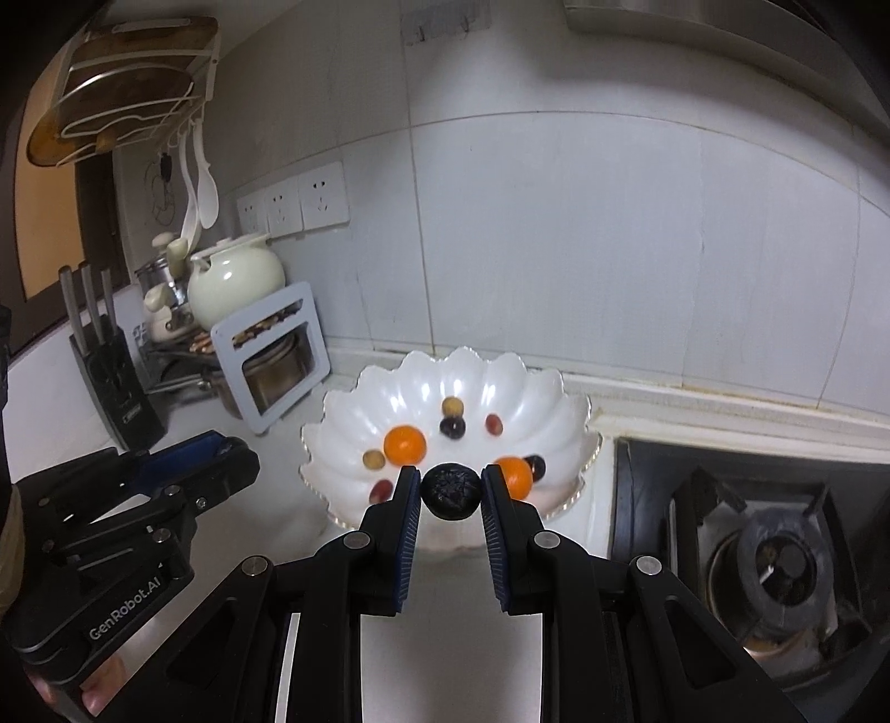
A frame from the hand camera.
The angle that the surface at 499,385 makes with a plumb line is 41°.
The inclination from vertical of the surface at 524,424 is 58°.
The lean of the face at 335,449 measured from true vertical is 35°.
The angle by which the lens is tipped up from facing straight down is 62°.
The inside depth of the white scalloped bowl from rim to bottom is 6.0 centimetres.
